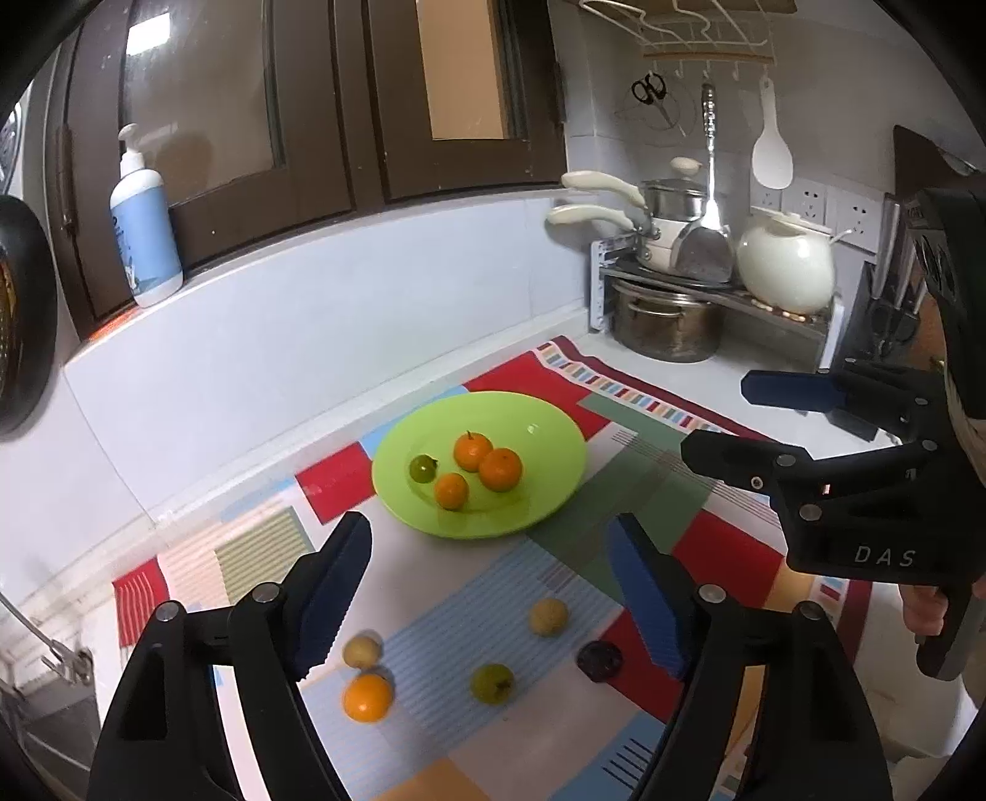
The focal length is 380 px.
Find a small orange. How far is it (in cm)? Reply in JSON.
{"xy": [501, 468], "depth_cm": 33.5}
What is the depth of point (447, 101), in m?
0.381
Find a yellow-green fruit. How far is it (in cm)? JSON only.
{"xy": [549, 615], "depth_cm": 22.8}
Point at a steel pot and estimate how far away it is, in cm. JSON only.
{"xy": [669, 326], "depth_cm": 49.7}
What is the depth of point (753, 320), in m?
0.554
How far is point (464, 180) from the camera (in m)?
0.449
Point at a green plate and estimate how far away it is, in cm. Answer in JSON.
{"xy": [549, 443], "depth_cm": 39.1}
